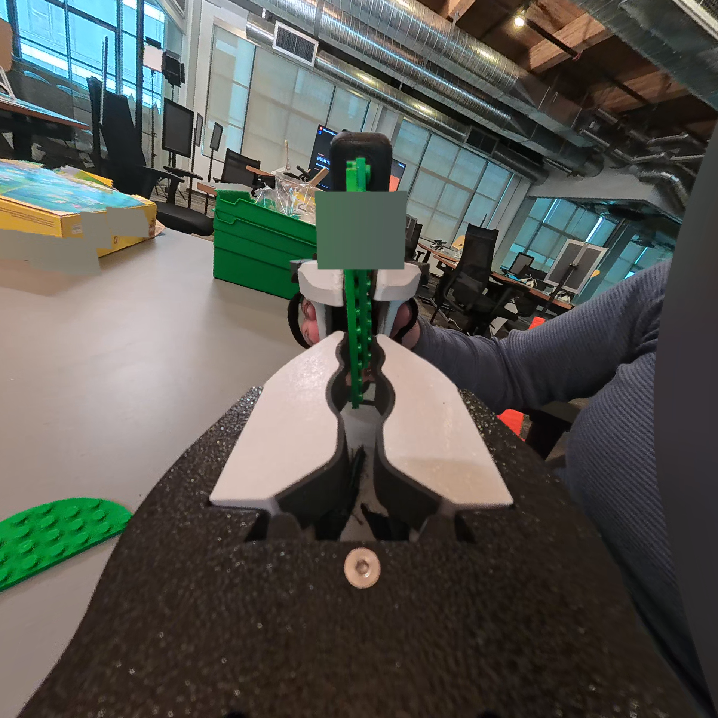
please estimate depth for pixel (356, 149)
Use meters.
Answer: I'd estimate 0.210 meters.
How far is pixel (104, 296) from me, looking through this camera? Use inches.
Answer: Roughly 13.0 inches.
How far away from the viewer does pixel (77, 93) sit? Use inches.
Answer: Depth: 150.8 inches.
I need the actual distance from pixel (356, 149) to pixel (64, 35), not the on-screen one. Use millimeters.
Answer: About 6519 millimeters apart.
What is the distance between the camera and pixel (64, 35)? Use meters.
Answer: Estimated at 3.814 meters.
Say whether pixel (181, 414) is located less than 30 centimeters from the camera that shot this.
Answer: Yes
